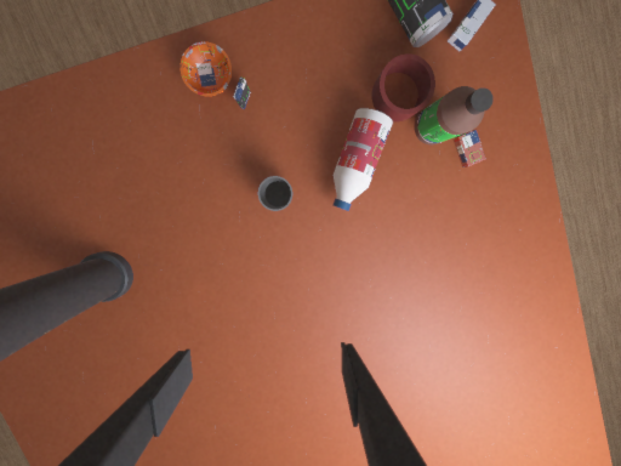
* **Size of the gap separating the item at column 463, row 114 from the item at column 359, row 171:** 5 cm
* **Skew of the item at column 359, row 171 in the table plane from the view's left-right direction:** 70°
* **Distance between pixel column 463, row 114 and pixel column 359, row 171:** 16 cm
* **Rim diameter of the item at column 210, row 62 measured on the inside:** 7 cm
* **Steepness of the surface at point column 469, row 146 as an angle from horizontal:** 1°
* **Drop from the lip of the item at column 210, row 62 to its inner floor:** 2 cm
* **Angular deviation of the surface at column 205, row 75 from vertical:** 90°
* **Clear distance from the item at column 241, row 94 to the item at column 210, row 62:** 2 cm
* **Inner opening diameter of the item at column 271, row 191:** 5 cm
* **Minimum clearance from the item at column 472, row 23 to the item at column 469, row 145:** 14 cm
